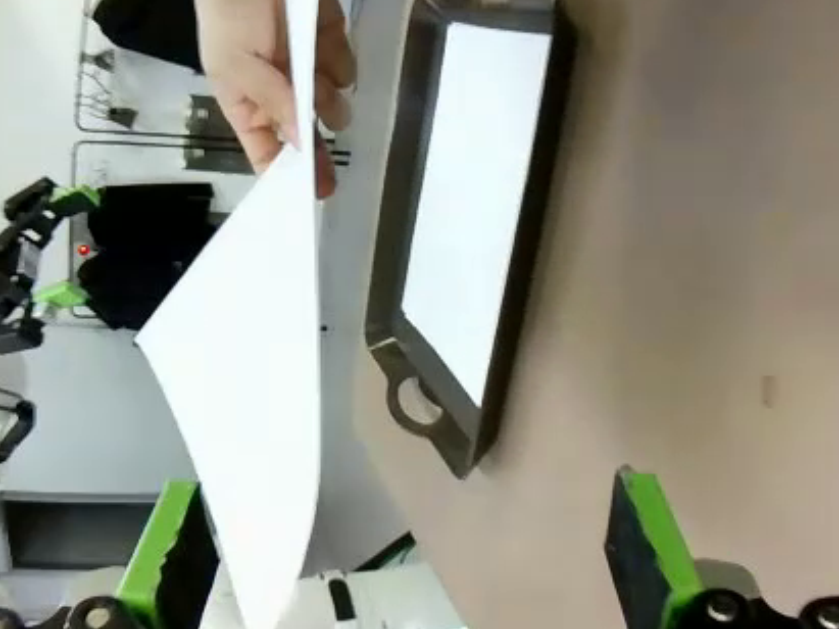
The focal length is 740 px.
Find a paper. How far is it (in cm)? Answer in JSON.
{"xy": [492, 70], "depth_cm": 59.6}
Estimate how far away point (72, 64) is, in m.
3.89
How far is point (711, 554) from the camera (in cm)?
35.3
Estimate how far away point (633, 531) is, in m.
0.12
